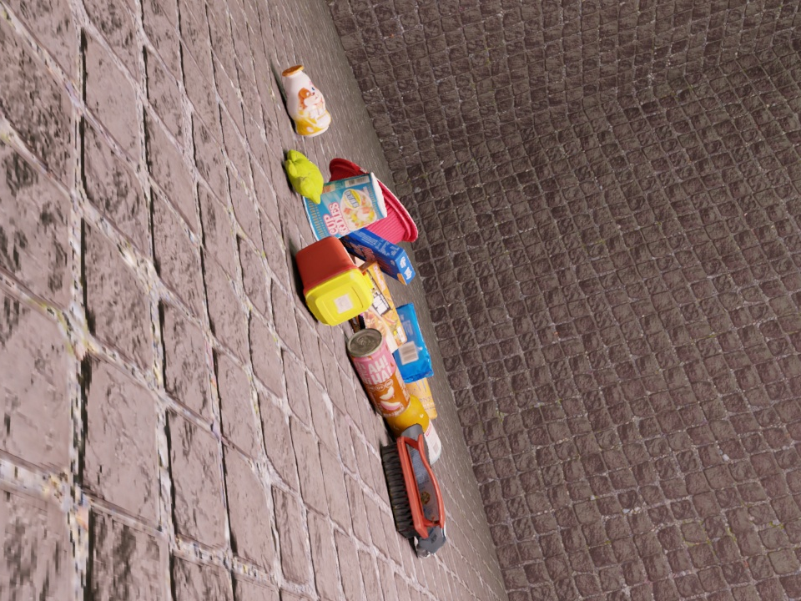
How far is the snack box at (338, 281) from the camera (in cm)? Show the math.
Opposite edges: (308, 245), (354, 318)
Physical span parallel to the image plane ≈ 10.5 cm
Span in pixels = √((354 - 308)² + (318 - 245)²) = 86 px
Focal length ≈ 770 px
Depth = focal length · physical span / span in pixels = 770 · 10.5 / 86 = 94.0 cm
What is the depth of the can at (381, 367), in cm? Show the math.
Opposite edges: (359, 330), (398, 414)
Physical span parallel to the image plane ≈ 13.9 cm
Span in pixels = √((398 - 359)² + (414 - 330)²) = 93 px
Depth = focal length · physical span / span in pixels = 770 · 13.9 / 93 = 115.1 cm
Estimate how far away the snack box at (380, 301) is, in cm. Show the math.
Opposite edges: (362, 263), (394, 350)
Physical span parallel to the image plane ≈ 14.7 cm
Span in pixels = √((394 - 362)² + (350 - 263)²) = 93 px
Depth = focal length · physical span / span in pixels = 770 · 14.7 / 93 = 121.7 cm
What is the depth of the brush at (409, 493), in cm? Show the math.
Opposite edges: (402, 436), (424, 536)
Physical span parallel to the image plane ≈ 14.8 cm
Span in pixels = √((424 - 402)² + (536 - 436)²) = 102 px
Depth = focal length · physical span / span in pixels = 770 · 14.8 / 102 = 111.7 cm
